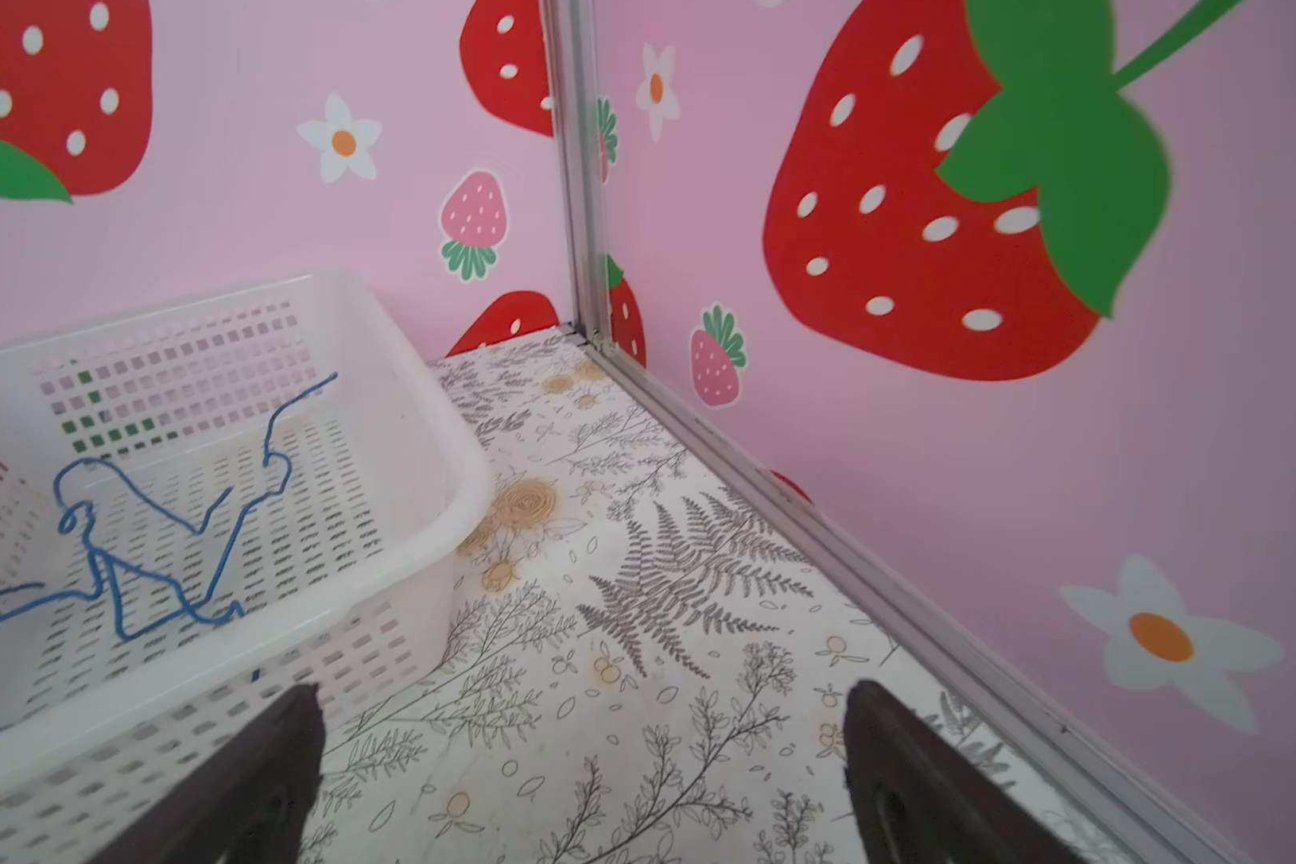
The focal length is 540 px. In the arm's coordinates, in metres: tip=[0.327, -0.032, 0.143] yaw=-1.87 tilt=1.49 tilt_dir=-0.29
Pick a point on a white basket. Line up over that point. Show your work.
White basket: pixel (176, 381)
Going straight down, the gripper lands: below the picture
Error right in the picture ~ -0.308 m
Error up in the picture ~ 0.299 m
Picture right, in the arm's axes = (cos(yaw), sin(yaw)) = (cos(-1.87), sin(-1.87)) = (-0.295, -0.956)
Picture up, in the arm's axes = (-sin(yaw), cos(yaw)) = (0.956, -0.295)
Move = error right * picture right + error up * picture up = -0.308 * (-0.295, -0.956) + 0.299 * (0.956, -0.295) = (0.377, 0.206) m
New position = tip + move = (0.327, -0.032) + (0.377, 0.206) = (0.704, 0.174) m
Length of the move = sqrt(0.377**2 + 0.206**2) = 0.430 m
Already lined up (within 0.02 m)? 0.430 >= 0.02, so no
